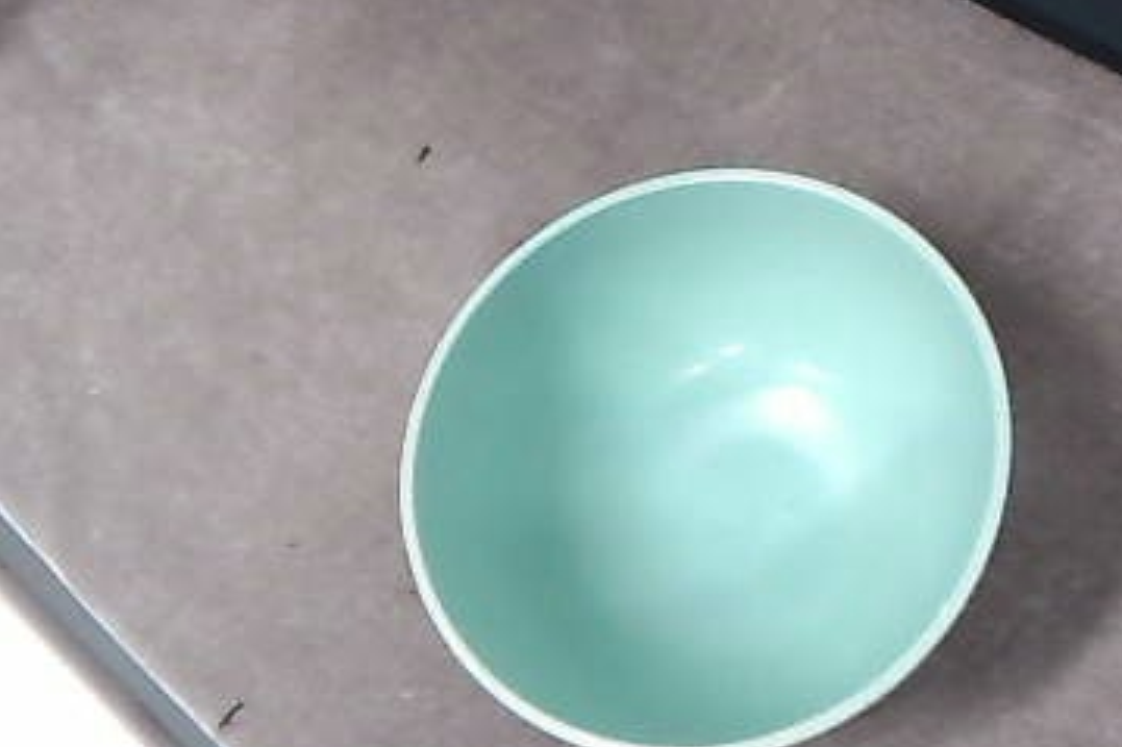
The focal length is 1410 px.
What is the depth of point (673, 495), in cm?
32.5
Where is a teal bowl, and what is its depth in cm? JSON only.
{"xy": [704, 445], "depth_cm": 32.5}
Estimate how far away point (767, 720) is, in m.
0.280
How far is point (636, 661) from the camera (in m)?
0.306
